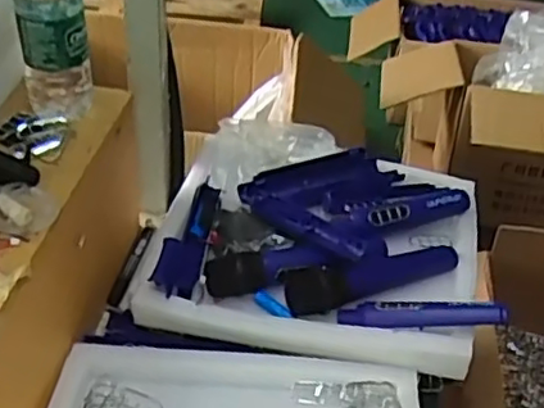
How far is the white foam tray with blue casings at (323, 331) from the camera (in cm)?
88.3
